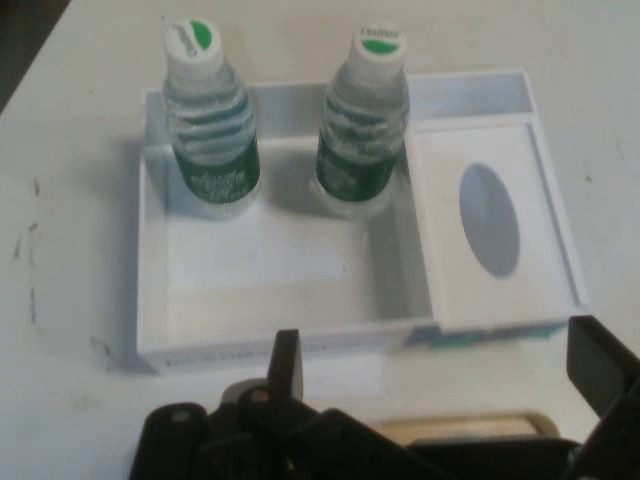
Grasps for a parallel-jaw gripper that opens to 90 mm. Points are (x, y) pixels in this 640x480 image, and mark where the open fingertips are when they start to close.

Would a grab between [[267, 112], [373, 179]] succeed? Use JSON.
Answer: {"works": false, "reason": "misses"}

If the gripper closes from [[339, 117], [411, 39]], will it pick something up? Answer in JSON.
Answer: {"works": true}

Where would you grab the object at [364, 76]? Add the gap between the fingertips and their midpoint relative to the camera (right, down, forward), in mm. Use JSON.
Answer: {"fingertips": [[317, 51], [421, 110]], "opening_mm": 75, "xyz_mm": [29, -97, 369]}

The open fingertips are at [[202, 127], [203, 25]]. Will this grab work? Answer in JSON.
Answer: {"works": true}

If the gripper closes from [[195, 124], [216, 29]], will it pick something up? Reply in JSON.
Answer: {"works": true}

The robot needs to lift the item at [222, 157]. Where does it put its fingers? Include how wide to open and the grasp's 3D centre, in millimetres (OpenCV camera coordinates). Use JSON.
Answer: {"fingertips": [[127, 96], [267, 92]], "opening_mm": 81, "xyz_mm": [-72, -86, 358]}

